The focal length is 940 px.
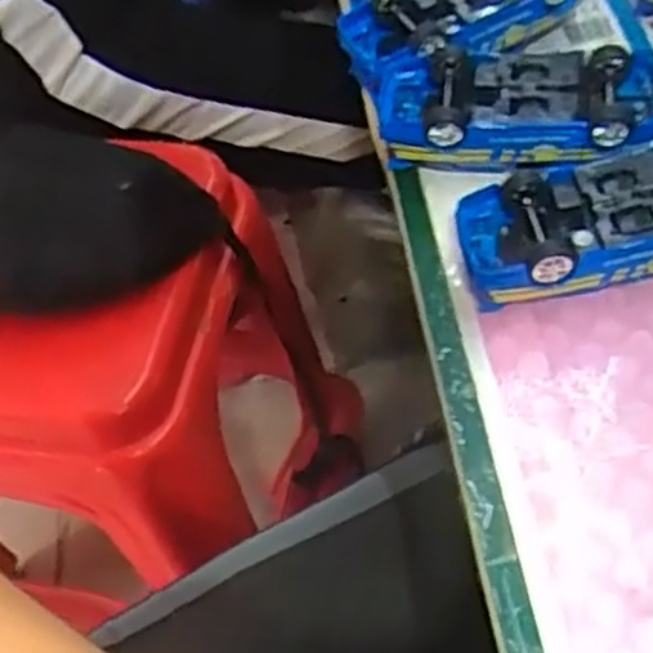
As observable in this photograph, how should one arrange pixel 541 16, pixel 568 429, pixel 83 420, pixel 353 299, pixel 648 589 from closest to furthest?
pixel 648 589 < pixel 568 429 < pixel 541 16 < pixel 83 420 < pixel 353 299

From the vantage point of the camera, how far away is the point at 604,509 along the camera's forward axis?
360mm

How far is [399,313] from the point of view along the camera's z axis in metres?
1.297

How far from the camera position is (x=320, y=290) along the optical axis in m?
1.378

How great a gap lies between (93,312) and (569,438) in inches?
17.38

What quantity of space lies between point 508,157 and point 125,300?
356 millimetres

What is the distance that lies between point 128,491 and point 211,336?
148mm

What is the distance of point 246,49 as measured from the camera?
127.6cm

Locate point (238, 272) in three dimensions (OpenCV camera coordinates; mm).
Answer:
(-76, -47, 819)

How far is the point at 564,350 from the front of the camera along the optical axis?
41.0cm

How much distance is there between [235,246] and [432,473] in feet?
1.135

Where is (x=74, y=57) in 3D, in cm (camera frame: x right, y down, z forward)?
(-24.0, -25.6, 91.8)

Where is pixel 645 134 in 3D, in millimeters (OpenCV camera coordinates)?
(152, -91, 446)

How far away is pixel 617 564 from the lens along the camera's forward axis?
1.129ft

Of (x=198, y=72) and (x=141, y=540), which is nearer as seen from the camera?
(x=141, y=540)

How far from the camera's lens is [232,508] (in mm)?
791

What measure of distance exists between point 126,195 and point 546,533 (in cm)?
47.5

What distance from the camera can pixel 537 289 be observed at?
40.0 centimetres

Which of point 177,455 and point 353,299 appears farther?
point 353,299

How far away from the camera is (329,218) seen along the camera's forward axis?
54.23 inches

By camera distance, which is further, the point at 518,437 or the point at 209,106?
the point at 209,106

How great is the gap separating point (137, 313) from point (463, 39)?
1.097ft

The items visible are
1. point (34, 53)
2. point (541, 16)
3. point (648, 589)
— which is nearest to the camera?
point (648, 589)
